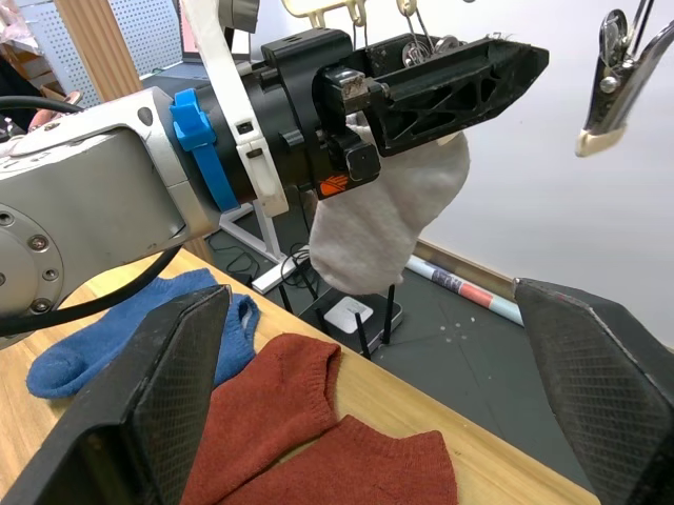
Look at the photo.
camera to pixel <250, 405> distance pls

~0.309 m.

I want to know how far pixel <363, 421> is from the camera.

~0.298 m.

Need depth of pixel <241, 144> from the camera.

~0.146 m.

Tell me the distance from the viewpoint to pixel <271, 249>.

~1.312 m.

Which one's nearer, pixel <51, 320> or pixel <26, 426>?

Pixel <51, 320>.

